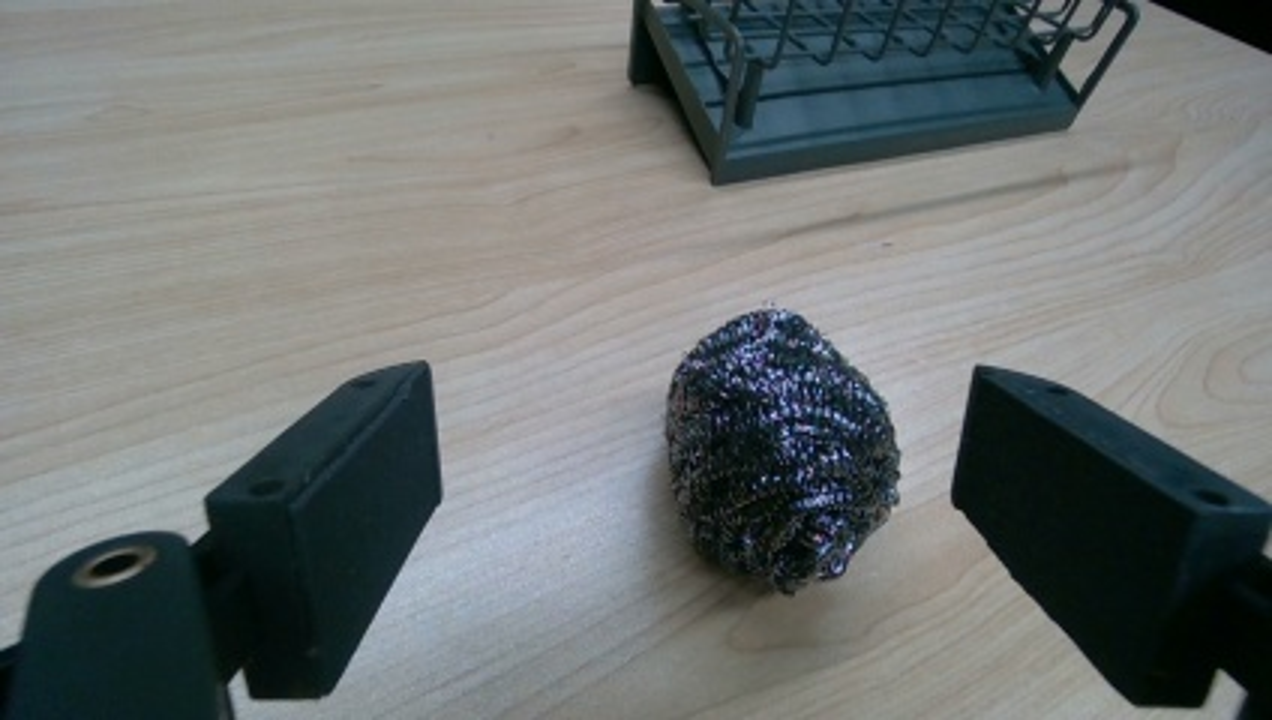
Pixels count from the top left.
Tell me the width of the scourer in the real world. Reply in plain English. That'd be about 5.7 cm.
Give me the range from the camera to the scourer. Reply in plain English. Its depth is about 13.3 cm.
Find the distance between the scourer seen at column 781, row 445 and the table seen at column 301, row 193. Reply in plain English. My estimate is 20.8 cm.
